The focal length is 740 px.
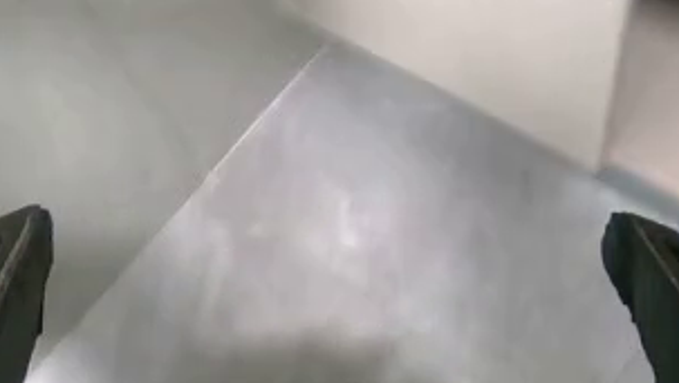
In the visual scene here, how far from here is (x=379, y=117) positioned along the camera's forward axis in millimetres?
936

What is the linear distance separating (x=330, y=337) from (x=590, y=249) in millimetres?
299

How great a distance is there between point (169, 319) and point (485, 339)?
0.392 meters

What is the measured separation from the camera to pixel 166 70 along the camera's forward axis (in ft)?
2.750

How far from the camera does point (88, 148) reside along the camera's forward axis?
810 millimetres

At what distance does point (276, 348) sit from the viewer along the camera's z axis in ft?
2.793

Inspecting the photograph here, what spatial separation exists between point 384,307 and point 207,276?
236mm

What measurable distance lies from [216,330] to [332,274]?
0.161 m

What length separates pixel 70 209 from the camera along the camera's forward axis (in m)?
0.824

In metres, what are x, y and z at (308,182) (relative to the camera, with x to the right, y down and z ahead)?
(-0.041, -0.010, 0.931)

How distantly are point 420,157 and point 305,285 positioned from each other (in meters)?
0.206

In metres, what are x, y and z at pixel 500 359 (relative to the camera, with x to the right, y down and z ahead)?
(0.168, 0.178, 0.778)

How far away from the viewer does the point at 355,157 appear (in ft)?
3.036

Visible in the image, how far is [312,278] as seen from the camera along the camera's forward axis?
0.875 metres

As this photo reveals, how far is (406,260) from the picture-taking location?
85.2 cm

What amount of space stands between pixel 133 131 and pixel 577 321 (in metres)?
0.530

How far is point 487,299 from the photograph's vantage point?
810 mm

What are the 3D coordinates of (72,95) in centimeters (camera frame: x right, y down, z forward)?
(-28.2, -10.1, 76.2)
